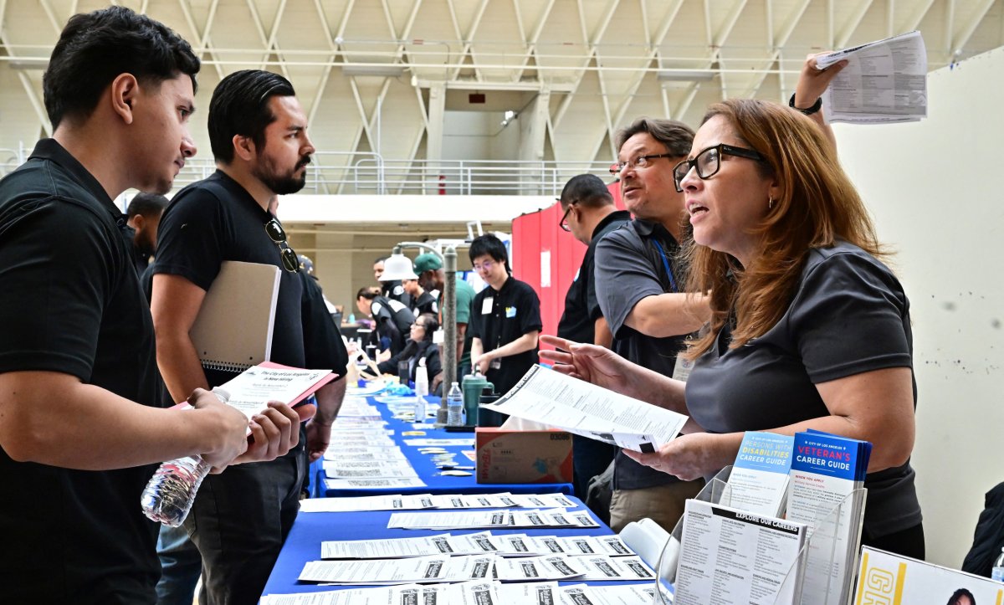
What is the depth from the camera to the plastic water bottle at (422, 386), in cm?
430.5
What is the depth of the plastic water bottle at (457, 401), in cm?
364.1
